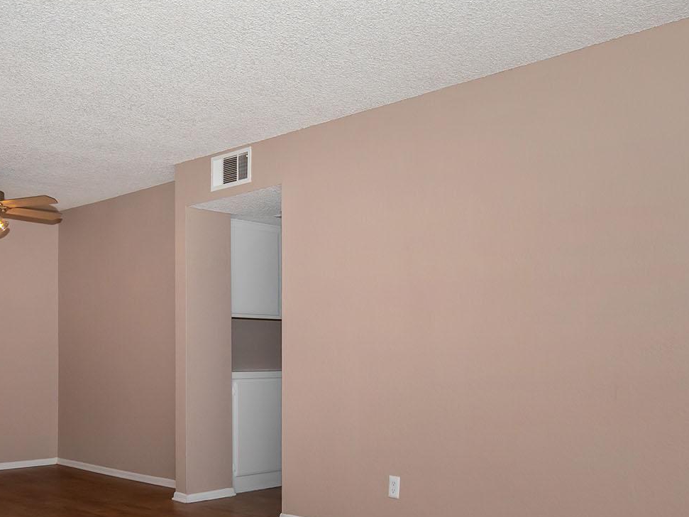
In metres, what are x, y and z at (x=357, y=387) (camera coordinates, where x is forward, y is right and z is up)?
(4.72, 0.06, -0.77)

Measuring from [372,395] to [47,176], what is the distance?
3.34 metres

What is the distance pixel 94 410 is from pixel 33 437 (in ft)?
2.55

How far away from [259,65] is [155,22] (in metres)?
0.68

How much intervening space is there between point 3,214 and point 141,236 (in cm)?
116

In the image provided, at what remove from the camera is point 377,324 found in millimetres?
4664

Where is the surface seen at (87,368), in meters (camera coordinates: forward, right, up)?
(7.25, -2.43, -1.04)

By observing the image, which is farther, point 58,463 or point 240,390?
point 58,463

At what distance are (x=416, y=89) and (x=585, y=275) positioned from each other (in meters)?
1.37

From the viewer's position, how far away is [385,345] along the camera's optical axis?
461 cm

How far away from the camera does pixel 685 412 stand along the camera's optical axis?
3551 mm

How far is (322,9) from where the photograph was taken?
3.44 meters

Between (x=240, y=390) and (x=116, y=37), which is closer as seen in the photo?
(x=116, y=37)

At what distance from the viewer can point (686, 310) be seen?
142 inches

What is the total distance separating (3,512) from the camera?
16.8ft

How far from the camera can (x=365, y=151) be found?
4831 mm

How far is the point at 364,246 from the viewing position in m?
4.78

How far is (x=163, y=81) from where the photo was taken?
4.20 metres

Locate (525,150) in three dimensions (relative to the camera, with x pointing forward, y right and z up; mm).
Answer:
(4172, 857, 507)

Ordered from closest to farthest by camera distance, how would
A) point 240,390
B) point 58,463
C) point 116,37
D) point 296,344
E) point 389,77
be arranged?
1. point 116,37
2. point 389,77
3. point 296,344
4. point 240,390
5. point 58,463

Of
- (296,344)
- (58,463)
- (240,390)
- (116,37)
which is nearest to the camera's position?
(116,37)

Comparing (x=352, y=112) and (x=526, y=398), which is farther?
(x=352, y=112)

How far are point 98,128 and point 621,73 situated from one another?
117 inches
